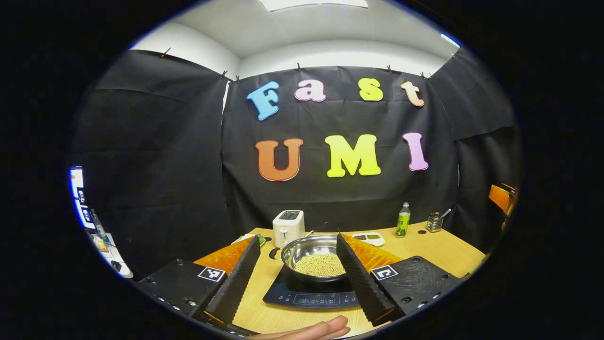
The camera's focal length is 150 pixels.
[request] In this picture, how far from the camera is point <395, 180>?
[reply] 848 millimetres
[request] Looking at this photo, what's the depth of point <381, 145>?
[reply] 889 millimetres
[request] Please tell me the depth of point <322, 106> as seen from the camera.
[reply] 945 millimetres
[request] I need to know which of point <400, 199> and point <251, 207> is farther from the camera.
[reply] point <251, 207>
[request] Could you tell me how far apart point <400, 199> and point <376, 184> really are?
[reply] 212 millimetres
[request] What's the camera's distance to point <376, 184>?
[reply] 890 millimetres
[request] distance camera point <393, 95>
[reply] 851 millimetres
